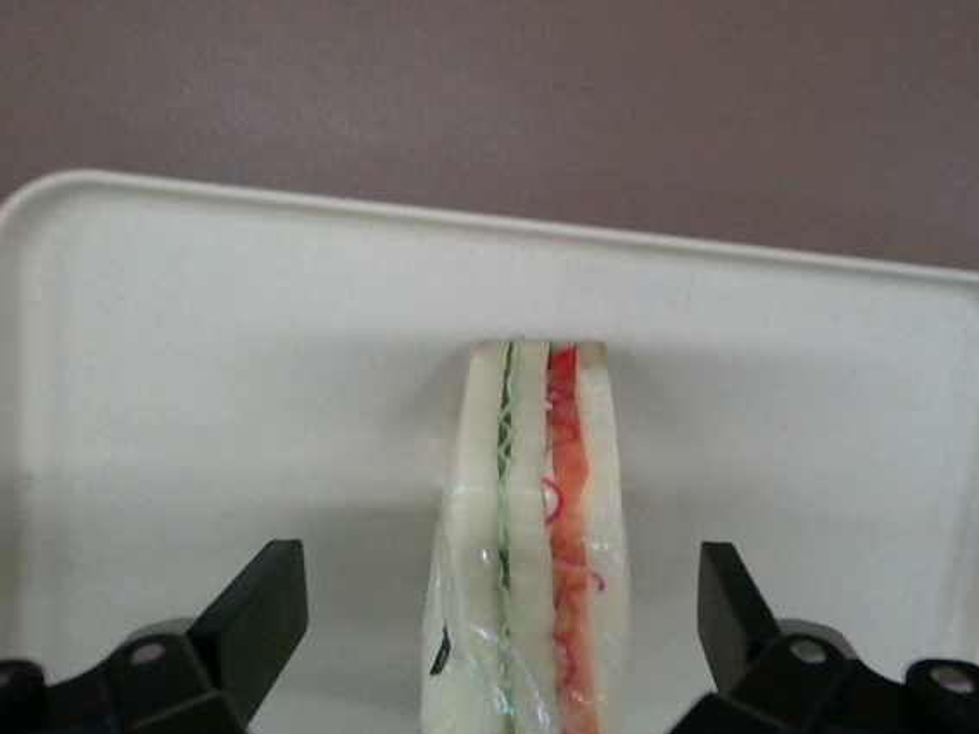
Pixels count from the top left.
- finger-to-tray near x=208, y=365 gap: 0.133 meters
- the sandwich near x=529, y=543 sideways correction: Right: 0.005 meters
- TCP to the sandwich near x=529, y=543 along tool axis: 0.016 meters
